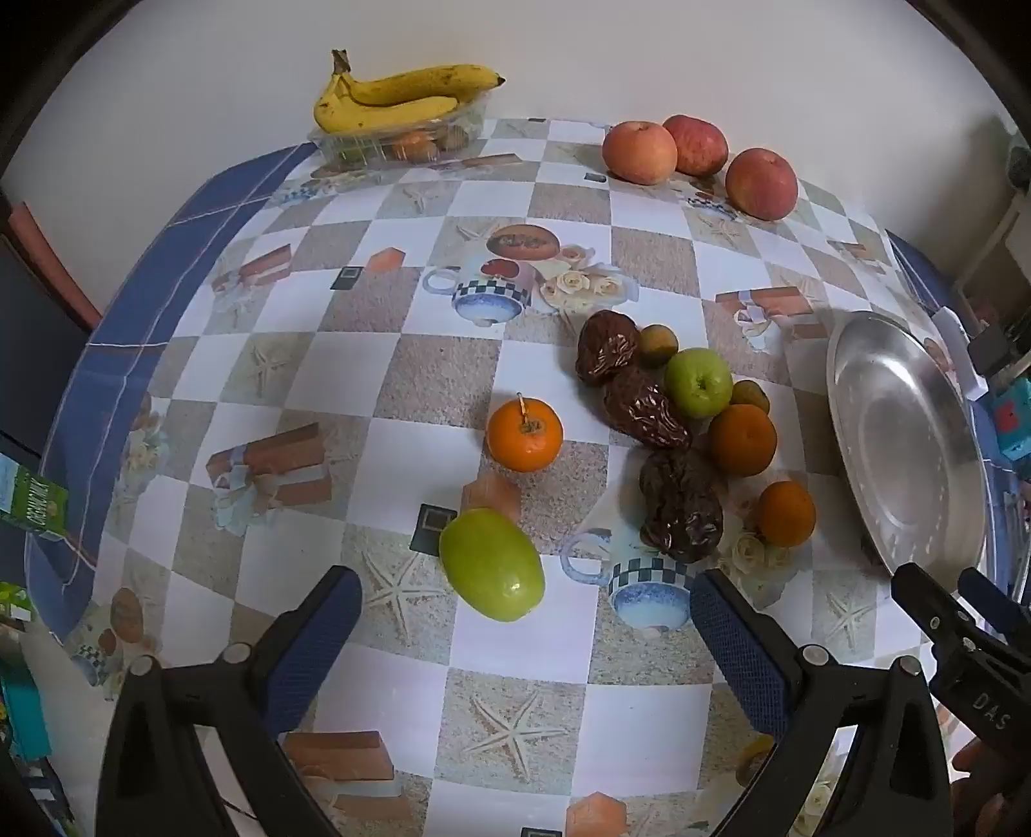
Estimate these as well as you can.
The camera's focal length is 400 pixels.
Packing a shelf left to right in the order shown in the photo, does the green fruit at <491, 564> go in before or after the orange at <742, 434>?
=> Before
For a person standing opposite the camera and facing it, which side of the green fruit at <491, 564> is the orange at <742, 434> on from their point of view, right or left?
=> Left
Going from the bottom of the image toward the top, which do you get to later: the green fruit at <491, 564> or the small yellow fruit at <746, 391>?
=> The small yellow fruit
